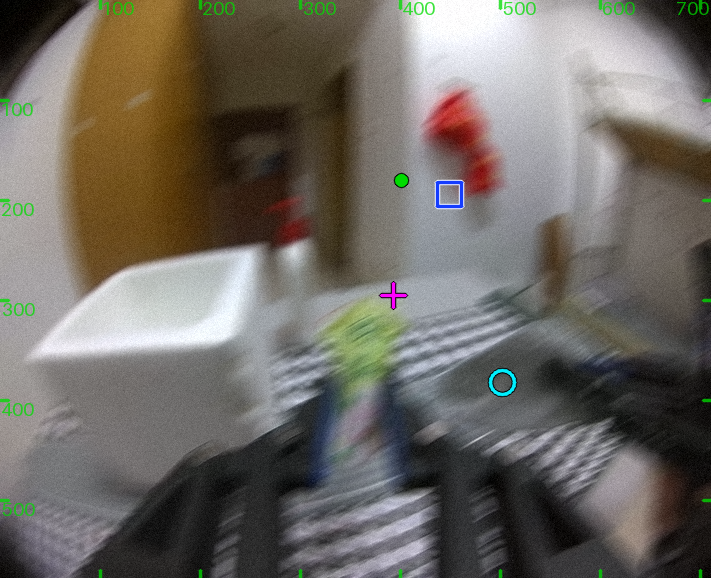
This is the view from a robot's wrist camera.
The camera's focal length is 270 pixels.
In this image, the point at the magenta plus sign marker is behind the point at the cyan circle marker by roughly 0.374 meters.
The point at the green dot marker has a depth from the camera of 1.361 meters.
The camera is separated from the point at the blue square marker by 1.374 meters.
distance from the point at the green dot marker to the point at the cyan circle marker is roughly 1.412 meters
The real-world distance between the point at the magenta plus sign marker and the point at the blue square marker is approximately 1.118 meters.
